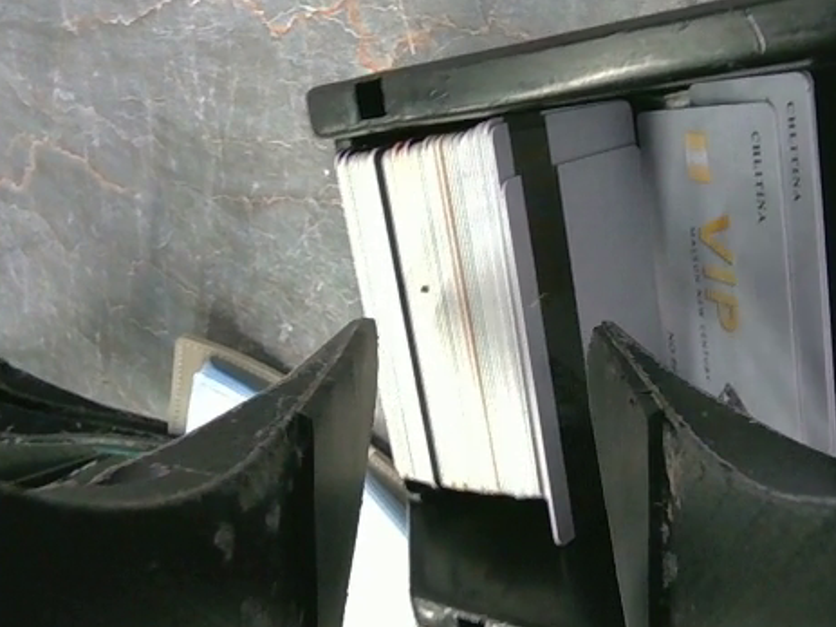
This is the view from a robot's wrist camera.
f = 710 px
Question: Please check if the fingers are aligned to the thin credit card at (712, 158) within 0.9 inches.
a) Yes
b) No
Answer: b

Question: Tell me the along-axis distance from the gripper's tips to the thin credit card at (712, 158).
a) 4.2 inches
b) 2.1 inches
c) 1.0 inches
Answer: c

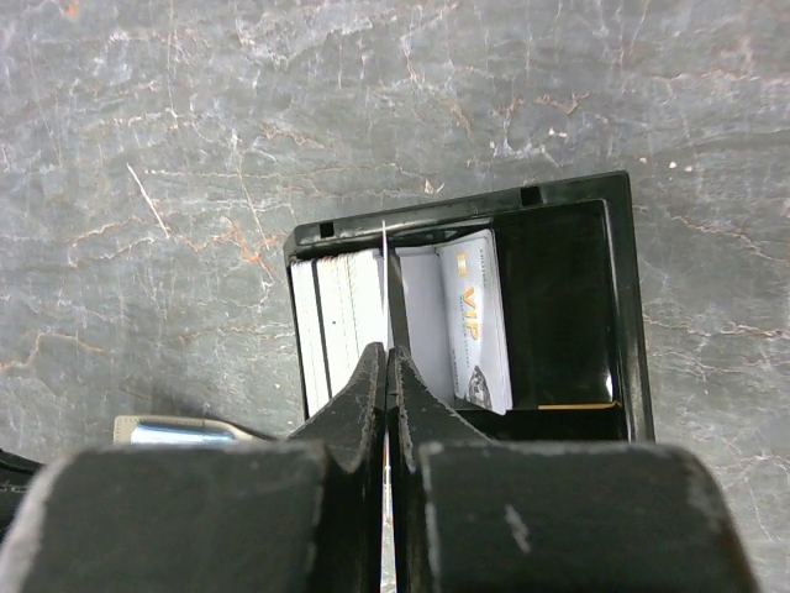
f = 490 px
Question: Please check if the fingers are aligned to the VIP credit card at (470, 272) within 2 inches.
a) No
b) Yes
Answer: a

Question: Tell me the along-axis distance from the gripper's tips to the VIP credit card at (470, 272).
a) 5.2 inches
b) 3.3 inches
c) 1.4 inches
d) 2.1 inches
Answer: b

